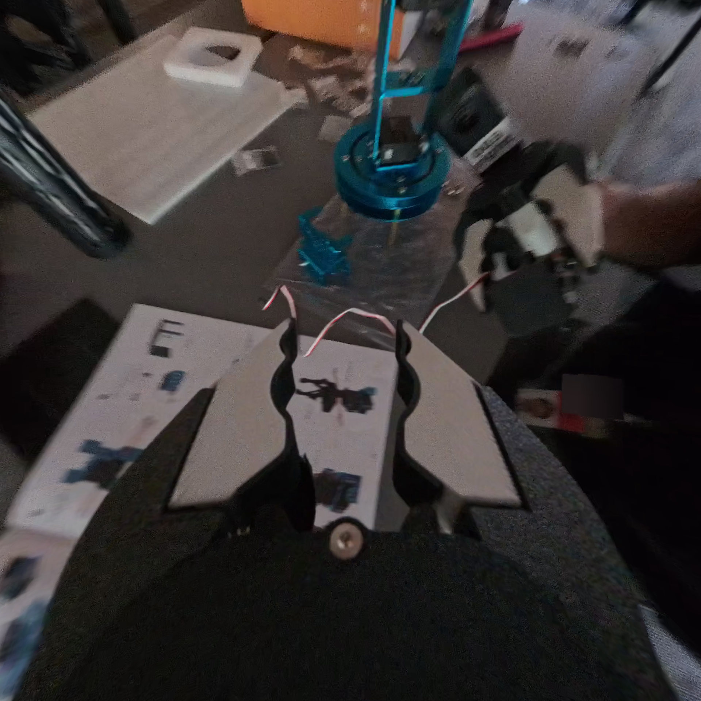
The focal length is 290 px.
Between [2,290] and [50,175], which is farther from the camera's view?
[2,290]

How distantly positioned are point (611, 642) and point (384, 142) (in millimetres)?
329

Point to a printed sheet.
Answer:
(212, 383)

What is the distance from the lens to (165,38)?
48.6 cm

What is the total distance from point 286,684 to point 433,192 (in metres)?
0.346

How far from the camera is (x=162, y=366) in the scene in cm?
28.7

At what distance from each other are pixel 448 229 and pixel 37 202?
0.419 metres

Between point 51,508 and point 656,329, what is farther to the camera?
point 656,329

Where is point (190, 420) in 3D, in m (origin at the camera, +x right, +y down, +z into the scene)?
(-0.044, 0.019, 0.080)

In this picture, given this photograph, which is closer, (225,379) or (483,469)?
(483,469)

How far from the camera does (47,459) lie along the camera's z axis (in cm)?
24.6

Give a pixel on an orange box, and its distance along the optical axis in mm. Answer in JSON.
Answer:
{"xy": [322, 19], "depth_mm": 475}

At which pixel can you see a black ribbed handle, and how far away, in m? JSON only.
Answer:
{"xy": [53, 190], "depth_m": 0.266}

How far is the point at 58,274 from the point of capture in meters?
0.322

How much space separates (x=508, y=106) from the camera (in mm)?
459

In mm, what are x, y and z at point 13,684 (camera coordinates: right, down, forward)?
(-217, 215, 190)

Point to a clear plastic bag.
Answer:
(398,273)

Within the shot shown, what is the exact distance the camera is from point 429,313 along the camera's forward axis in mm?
325

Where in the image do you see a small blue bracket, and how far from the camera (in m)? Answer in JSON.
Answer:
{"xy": [322, 252], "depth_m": 0.307}

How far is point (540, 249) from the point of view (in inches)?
7.17

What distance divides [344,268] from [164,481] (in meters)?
0.291

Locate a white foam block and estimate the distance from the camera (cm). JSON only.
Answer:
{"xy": [212, 57], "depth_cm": 47.0}

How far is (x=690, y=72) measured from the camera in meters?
1.867
